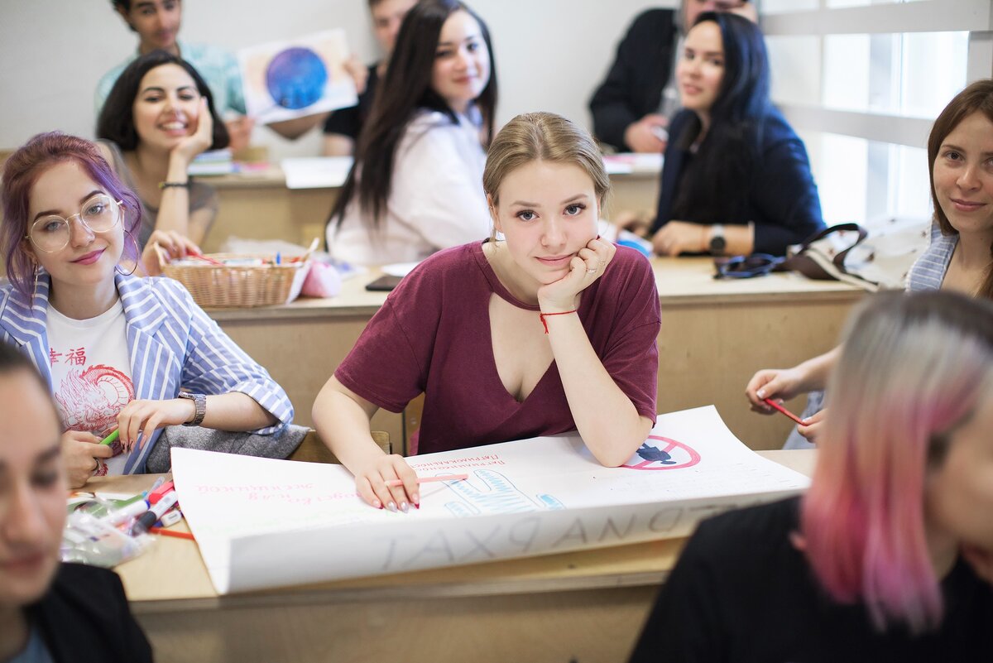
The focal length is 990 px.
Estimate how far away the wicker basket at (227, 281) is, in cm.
227.9
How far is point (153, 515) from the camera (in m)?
1.170
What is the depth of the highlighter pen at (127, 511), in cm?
116.4
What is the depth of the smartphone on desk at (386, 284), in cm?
246.3
